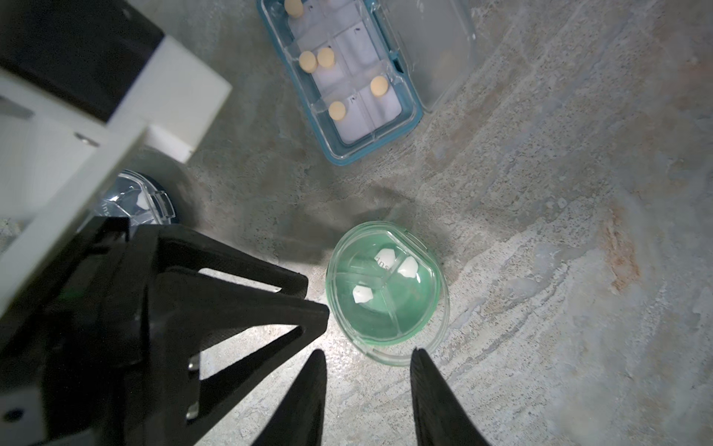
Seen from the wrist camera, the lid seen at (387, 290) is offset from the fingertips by 1.6 centimeters right.
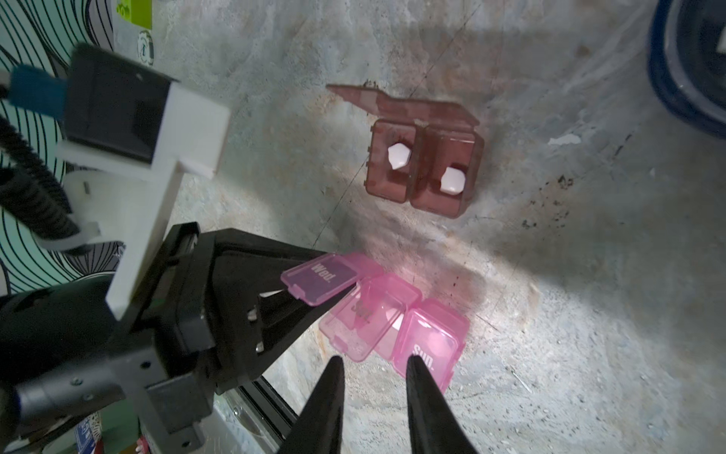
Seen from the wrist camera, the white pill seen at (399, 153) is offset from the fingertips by 1.7 centimeters right.
